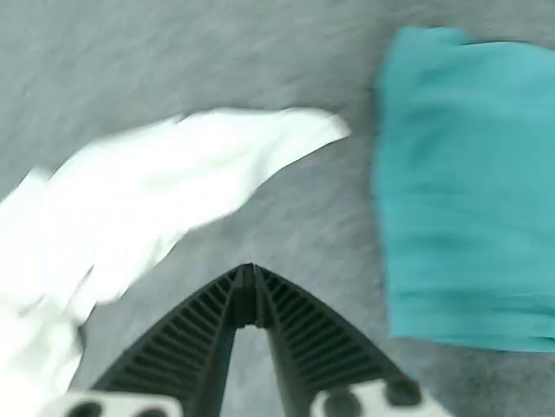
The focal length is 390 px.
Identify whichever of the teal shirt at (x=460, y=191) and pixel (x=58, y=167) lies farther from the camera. Pixel (x=58, y=167).
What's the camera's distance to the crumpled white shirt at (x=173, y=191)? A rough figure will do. 24 centimetres.
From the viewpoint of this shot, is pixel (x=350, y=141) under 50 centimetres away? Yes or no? Yes.
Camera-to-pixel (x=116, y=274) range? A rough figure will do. 29 centimetres.
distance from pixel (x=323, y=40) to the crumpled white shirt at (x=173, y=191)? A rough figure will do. 15 centimetres.
